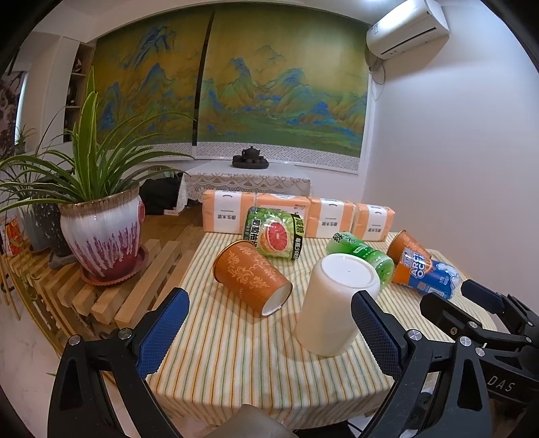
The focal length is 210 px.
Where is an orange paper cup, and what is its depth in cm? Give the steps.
Position in the image: (251, 275)
Opposite edges: (237, 293), (268, 261)
Size in pixels = sqrt((268 - 237)^2 + (293 - 261)^2) = 45 px
Real size ≈ 5.4 cm
Depth = focal length * real size / size in pixels = 210 * 5.4 / 45 = 25.2 cm
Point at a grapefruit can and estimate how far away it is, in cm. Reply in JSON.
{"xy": [275, 234], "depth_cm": 32.8}
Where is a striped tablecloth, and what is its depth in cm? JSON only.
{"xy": [236, 354], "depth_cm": 18.6}
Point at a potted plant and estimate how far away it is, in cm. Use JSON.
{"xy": [101, 236], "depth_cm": 21.6}
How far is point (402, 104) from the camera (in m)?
1.117
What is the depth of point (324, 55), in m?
1.299
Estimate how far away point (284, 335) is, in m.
0.216
